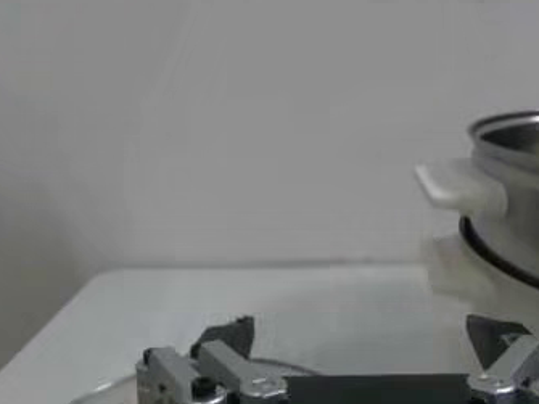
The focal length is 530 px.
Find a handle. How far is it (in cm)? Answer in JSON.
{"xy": [460, 189], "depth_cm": 32.0}
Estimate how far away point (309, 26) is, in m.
0.62
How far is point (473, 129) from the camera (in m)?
0.39
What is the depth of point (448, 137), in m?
0.66
